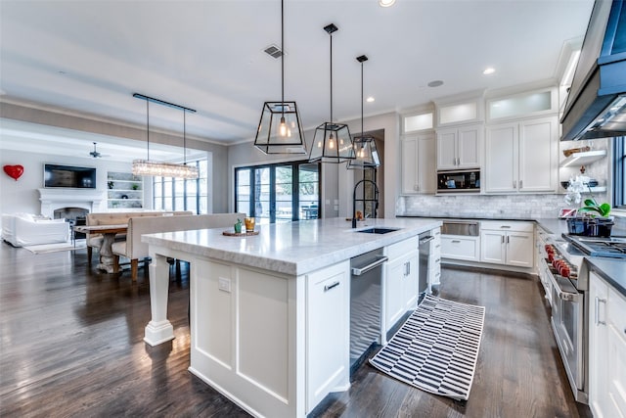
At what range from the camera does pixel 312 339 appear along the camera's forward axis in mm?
1396

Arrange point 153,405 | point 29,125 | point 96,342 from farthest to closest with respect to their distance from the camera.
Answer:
point 29,125 → point 96,342 → point 153,405

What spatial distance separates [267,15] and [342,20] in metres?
0.71

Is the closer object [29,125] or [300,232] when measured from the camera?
[300,232]

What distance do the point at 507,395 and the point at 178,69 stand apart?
460 cm

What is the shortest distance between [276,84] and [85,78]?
2.61 m

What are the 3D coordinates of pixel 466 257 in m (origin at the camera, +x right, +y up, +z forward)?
(2.55, -0.81, 4.69)

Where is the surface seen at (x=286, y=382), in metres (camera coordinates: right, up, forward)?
(-0.13, -0.85, 1.38)

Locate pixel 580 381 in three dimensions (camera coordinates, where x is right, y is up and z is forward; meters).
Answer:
(1.46, -0.94, 1.54)

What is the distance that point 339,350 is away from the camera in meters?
1.64

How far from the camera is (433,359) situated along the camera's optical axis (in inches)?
79.9

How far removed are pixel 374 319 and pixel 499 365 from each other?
90 cm

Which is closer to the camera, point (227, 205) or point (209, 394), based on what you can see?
point (209, 394)

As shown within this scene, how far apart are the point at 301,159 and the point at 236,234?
15.9 feet

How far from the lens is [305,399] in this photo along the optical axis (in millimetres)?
1379

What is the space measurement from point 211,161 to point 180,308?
560 cm

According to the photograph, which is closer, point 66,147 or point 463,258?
point 463,258

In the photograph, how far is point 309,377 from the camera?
54.7 inches

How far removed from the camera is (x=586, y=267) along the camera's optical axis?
57.9 inches

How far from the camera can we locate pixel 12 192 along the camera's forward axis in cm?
866

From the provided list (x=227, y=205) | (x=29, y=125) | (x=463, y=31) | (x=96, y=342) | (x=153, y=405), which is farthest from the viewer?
(x=227, y=205)

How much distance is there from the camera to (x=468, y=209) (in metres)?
5.11

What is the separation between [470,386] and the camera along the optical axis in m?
1.74
